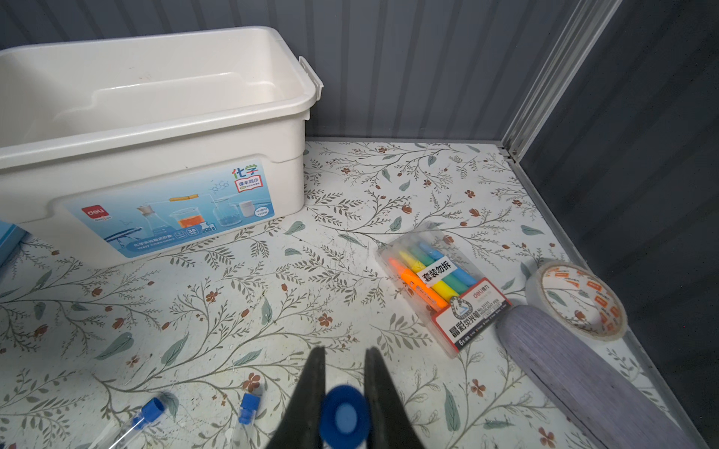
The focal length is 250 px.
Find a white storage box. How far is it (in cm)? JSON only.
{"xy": [153, 131], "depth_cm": 20.6}
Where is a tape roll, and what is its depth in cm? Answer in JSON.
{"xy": [565, 290], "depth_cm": 31.8}
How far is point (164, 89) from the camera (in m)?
0.37
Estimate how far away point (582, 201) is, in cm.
40.7
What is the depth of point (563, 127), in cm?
44.4
